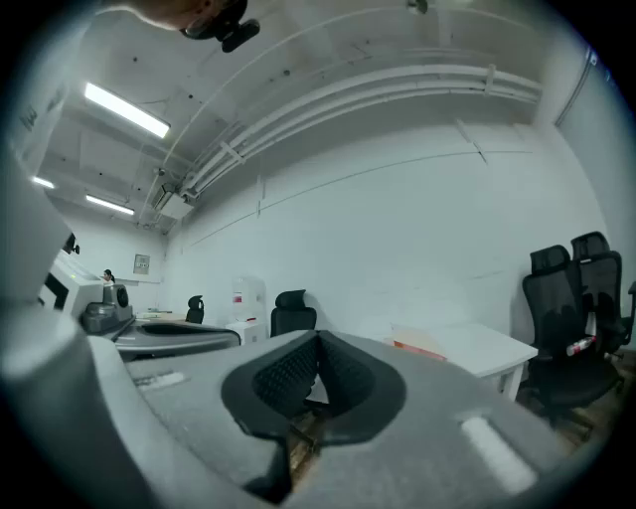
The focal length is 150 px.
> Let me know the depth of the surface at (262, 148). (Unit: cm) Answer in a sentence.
The surface at (262, 148) is at a depth of 147 cm.
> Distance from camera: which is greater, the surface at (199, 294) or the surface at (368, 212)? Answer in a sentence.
As for the surface at (199, 294) and the surface at (368, 212), the farther away is the surface at (199, 294).
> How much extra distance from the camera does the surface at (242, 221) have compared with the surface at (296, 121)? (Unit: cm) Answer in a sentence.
Compared with the surface at (296, 121), the surface at (242, 221) is farther from the lens by 64 cm.
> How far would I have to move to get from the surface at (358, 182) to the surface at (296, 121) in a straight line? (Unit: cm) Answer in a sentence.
The real-world distance between the surface at (358, 182) and the surface at (296, 121) is approximately 89 cm.
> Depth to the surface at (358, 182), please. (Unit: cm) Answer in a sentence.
From where the picture was taken, the surface at (358, 182) is about 127 cm away.
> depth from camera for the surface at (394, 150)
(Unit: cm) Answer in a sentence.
In this image, the depth of the surface at (394, 150) is roughly 118 cm.
